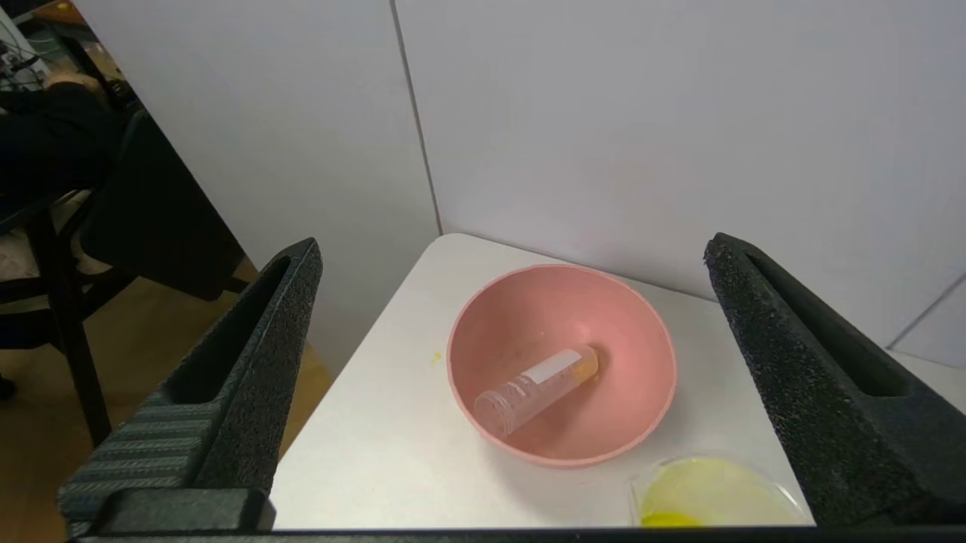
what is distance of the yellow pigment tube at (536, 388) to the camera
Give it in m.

Roughly 0.332 m

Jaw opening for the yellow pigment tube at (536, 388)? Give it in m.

Roughly 0.031 m

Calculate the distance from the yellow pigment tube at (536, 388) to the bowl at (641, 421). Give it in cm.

Roughly 7.0 cm

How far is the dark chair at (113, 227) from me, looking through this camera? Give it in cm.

Roughly 80.1 cm

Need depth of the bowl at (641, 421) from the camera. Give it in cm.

Roughly 29.9 cm

